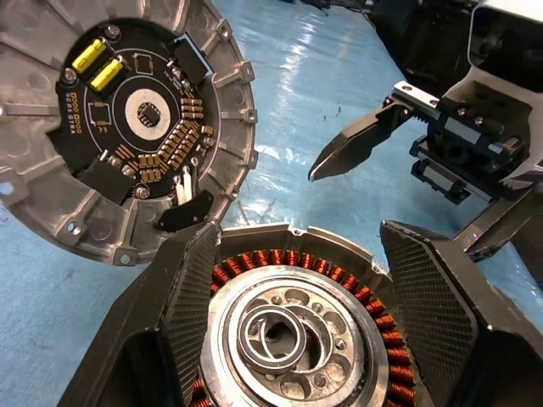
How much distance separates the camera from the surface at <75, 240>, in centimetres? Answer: 8.5
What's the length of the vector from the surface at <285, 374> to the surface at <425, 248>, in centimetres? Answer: 5.4
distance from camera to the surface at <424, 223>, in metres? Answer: 0.214
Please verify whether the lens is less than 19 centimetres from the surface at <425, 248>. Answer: yes
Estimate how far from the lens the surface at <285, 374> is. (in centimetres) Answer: 9.7
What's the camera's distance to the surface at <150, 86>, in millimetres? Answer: 103
